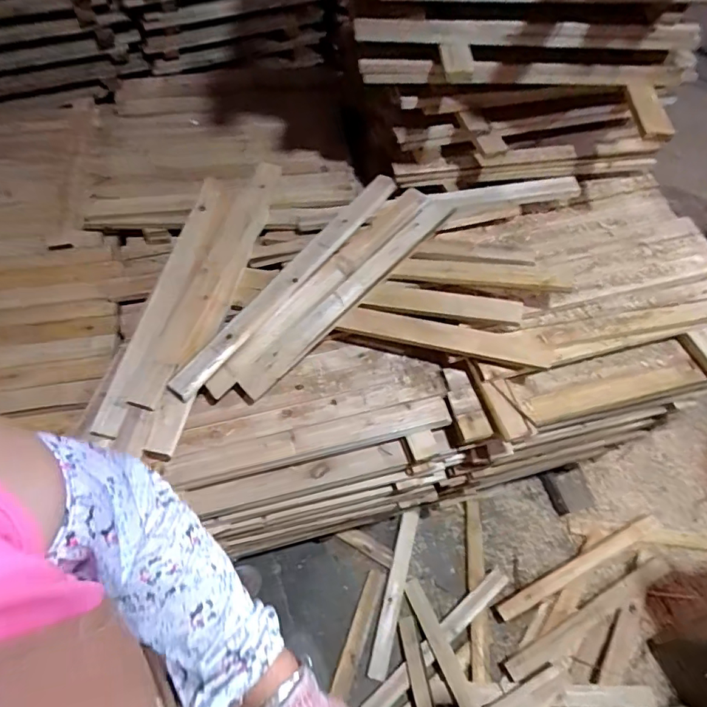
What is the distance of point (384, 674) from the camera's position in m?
1.100

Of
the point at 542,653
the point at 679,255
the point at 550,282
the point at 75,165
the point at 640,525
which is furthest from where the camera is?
the point at 640,525

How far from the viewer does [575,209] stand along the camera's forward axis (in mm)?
872

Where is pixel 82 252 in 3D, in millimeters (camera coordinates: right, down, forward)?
(-493, -183, 883)

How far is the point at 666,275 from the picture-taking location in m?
0.804

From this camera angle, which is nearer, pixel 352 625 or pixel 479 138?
pixel 479 138

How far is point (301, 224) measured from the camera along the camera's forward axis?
87.5 centimetres

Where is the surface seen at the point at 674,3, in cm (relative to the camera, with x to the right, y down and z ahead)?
(41.4, -45.2, 62.7)

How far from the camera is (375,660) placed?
111.8cm

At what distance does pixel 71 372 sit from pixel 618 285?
2.920 ft

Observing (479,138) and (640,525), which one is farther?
(640,525)

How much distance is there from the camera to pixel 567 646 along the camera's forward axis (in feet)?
3.633

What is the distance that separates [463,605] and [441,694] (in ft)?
0.616

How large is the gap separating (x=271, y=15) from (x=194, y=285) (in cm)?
71.8

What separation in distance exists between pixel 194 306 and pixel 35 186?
47.0 centimetres

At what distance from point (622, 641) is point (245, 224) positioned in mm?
1227

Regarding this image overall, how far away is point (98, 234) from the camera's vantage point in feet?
2.930

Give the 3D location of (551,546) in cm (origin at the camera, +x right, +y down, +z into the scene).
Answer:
(51.4, 50.2, 126.3)

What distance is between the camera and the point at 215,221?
863 mm

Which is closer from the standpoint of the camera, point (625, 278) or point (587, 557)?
point (625, 278)

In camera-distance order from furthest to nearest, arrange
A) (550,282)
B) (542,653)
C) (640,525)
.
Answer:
1. (640,525)
2. (542,653)
3. (550,282)

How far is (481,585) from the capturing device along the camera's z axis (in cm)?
118.8

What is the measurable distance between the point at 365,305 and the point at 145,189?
484mm
